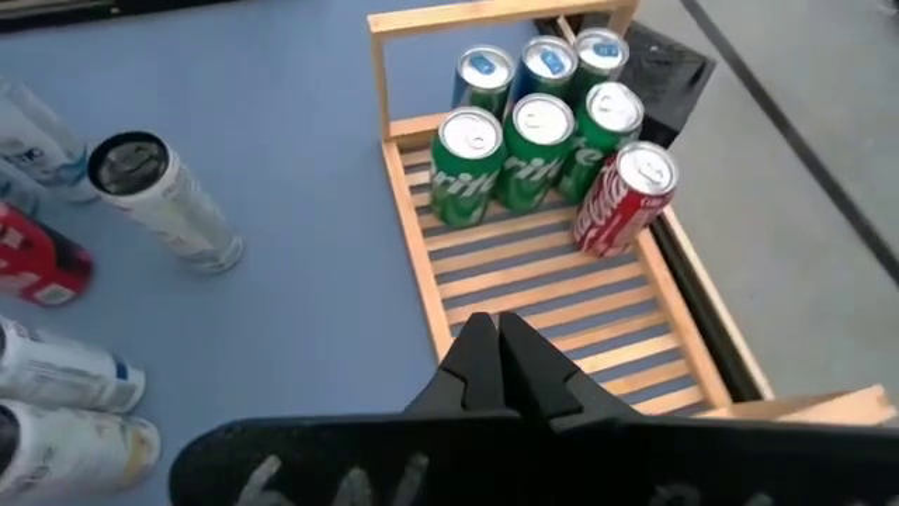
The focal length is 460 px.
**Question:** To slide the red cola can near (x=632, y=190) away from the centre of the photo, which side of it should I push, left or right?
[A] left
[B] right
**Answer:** A

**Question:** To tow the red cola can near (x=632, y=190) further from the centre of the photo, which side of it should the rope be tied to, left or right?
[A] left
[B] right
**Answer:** B

